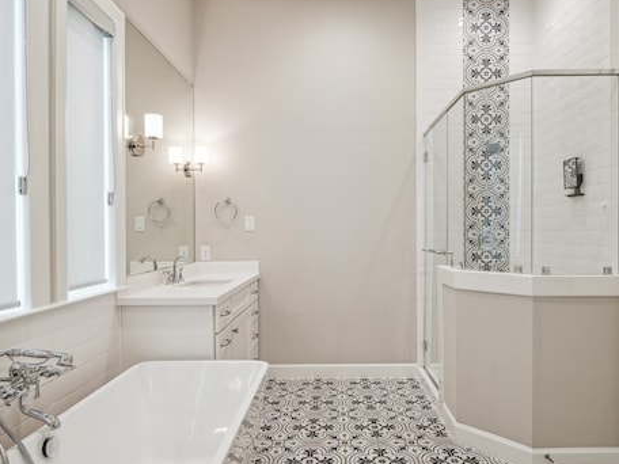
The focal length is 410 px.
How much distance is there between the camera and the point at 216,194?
12.3 feet

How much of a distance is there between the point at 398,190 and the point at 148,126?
6.91ft

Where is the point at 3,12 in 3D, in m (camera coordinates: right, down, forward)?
(-1.16, -0.83, 1.62)

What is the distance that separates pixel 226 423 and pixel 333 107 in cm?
275

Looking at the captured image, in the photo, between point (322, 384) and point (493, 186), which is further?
point (322, 384)

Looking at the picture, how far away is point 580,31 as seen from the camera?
284 cm

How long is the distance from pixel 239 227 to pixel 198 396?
185cm

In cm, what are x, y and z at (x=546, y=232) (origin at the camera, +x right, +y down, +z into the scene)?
(141, 0, 239)

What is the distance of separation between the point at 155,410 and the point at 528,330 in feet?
6.61

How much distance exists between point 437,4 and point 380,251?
2271 millimetres

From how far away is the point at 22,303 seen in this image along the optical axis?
5.53 feet

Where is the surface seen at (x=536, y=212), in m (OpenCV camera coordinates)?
(1.34, -0.12, 2.37)

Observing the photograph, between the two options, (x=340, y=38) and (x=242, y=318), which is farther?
(x=340, y=38)

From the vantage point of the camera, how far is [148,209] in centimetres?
280

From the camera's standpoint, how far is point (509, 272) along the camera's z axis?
7.65ft

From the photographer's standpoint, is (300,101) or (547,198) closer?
(547,198)

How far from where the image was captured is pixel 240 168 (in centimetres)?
374

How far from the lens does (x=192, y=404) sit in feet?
6.86

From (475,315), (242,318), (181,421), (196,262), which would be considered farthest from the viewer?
(196,262)

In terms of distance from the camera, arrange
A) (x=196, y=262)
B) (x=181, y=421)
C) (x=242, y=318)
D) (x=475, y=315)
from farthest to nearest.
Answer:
(x=196, y=262) > (x=242, y=318) > (x=475, y=315) > (x=181, y=421)

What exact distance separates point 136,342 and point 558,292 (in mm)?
2355

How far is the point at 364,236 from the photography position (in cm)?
370

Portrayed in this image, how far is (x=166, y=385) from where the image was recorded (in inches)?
83.7
